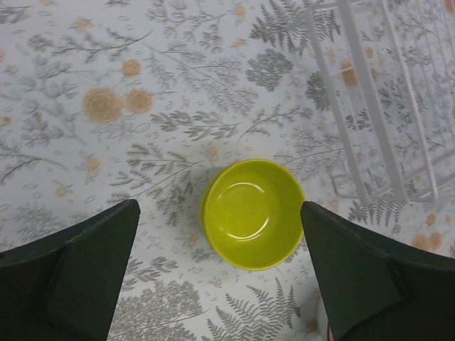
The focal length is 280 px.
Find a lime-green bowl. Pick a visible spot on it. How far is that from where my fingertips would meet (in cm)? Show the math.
Where the fingertips would meet: pixel (219, 206), depth: about 14.9 cm
Lime-green bowl: pixel (252, 214), depth: about 32.8 cm
Ahead = object depth - fingertip depth = 32.8 - 14.9 = 17.9 cm
Right of the fingertips: about 3.7 cm
Down from the fingertips: about 3.0 cm
Straight-line distance = sqrt(ahead^2 + right^2 + down^2) = sqrt(17.9^2 + 3.7^2 + 3.0^2) = 18.5 cm
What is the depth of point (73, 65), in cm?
30.0
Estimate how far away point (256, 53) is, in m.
0.375
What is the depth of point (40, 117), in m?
0.289
